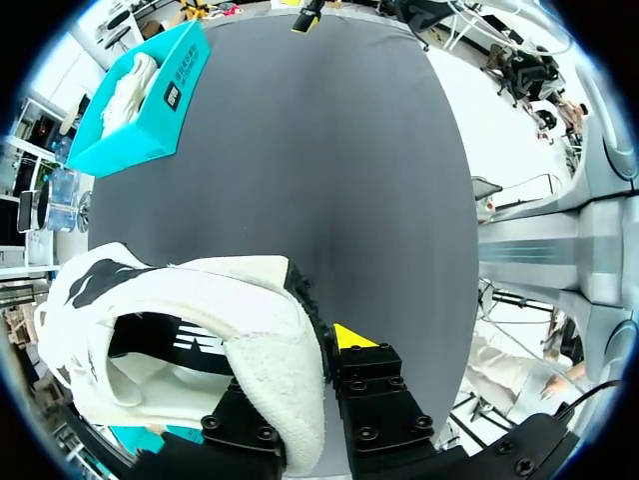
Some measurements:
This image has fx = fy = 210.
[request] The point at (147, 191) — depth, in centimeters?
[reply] 32.6 centimeters
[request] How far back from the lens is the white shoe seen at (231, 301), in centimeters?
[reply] 7.0 centimeters
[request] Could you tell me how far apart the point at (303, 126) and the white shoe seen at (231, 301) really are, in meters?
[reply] 0.379 meters
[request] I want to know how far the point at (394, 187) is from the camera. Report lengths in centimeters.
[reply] 36.9 centimeters
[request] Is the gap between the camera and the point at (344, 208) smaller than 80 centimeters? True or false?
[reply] True
